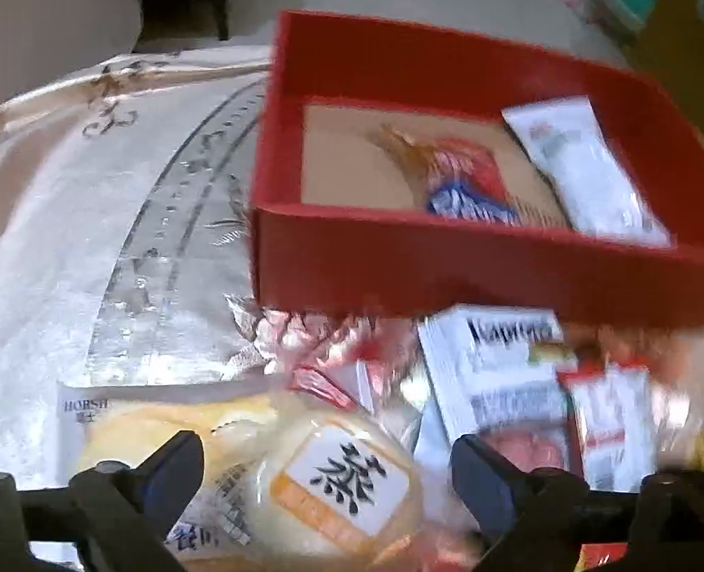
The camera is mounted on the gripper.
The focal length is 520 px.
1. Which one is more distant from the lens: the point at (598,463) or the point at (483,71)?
the point at (483,71)
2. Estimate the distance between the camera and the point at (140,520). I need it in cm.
7.3 centimeters
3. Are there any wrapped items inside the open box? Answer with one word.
Yes
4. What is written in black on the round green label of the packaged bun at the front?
The label with the black character is white and orange and not round, and the character on it is 蒸.
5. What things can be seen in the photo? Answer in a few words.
An open box, packaged snacks, a patterned tablecloth, black gripper fingers
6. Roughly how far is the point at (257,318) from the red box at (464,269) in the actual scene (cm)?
9.7 centimeters
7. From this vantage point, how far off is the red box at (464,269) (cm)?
22.1 centimeters
